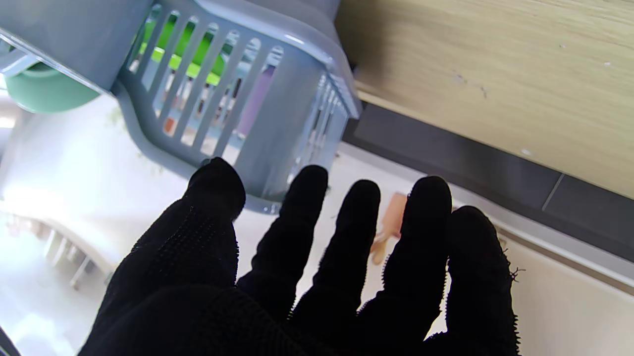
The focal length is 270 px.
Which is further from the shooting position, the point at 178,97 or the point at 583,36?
the point at 178,97

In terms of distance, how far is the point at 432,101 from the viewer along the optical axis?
0.390m

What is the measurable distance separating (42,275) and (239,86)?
114.8cm

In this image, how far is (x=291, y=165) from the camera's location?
0.774 feet

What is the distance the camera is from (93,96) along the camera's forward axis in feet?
0.917

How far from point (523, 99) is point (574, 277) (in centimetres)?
38.8

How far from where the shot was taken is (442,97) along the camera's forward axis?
36.3 cm

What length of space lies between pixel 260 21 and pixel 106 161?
894mm

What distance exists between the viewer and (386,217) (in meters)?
0.583

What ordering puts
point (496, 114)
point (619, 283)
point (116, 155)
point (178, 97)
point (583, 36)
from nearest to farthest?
point (583, 36), point (178, 97), point (496, 114), point (619, 283), point (116, 155)

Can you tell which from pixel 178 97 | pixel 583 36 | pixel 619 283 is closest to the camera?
pixel 583 36

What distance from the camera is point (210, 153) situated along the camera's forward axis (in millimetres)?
216

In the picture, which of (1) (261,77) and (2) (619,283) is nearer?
(1) (261,77)

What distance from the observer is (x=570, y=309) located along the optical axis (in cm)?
45.5

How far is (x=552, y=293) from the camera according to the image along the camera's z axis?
0.466 m

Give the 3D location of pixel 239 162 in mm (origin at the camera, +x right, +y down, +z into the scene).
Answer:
(-53, -16, 209)

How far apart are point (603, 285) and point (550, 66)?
0.464 m

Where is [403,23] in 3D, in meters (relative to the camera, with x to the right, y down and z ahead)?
(0.084, -0.141, 0.238)

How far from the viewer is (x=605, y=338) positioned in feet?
1.422

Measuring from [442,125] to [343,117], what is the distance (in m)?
0.214

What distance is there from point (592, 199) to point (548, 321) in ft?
0.727

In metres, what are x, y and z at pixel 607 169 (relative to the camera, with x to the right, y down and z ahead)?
(0.394, -0.018, 0.350)

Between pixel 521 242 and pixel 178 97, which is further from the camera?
pixel 521 242
